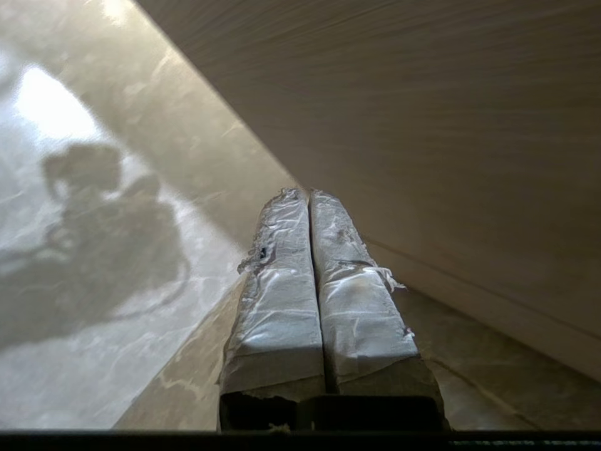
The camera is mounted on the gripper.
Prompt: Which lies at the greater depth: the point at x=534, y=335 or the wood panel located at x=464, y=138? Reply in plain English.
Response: The point at x=534, y=335 is further.

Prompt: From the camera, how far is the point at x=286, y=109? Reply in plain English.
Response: Around 21.9 cm.

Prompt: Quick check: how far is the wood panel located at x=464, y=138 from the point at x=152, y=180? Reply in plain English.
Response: Around 40.9 cm.

